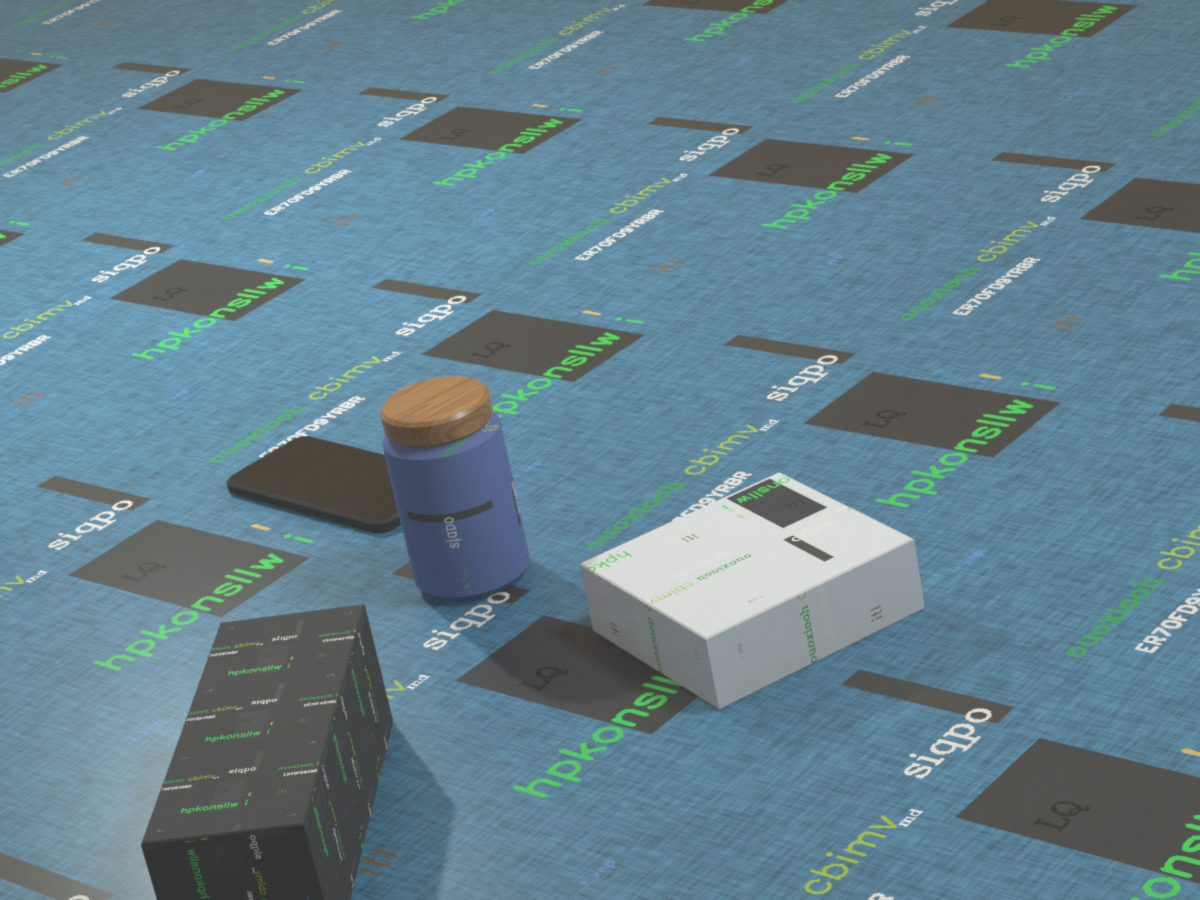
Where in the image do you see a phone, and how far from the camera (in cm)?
(323,483), 177.5 cm

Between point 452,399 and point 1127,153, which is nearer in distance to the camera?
point 452,399

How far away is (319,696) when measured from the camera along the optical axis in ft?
4.636

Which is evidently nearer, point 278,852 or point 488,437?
point 278,852

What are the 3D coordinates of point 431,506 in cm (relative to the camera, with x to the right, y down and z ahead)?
(-9.0, 3.0, 159.5)

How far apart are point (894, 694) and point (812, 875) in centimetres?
15.3

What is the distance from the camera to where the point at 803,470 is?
1.693m

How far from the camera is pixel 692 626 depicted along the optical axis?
1.468 metres

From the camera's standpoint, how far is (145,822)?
1476mm

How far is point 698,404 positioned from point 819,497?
0.798 feet

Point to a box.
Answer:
(274,763)

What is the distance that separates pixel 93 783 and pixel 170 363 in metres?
0.542

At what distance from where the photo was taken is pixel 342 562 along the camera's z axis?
1.694 meters

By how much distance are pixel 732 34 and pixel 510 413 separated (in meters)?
0.690

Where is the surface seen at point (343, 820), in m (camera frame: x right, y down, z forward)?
(-0.119, 0.172, 1.386)

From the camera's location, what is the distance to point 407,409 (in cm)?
159.5

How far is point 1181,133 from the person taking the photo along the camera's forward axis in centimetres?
205.3

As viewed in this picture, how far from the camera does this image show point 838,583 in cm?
149.0

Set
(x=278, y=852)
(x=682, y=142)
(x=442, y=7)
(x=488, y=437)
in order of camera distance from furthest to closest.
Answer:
(x=442, y=7), (x=682, y=142), (x=488, y=437), (x=278, y=852)
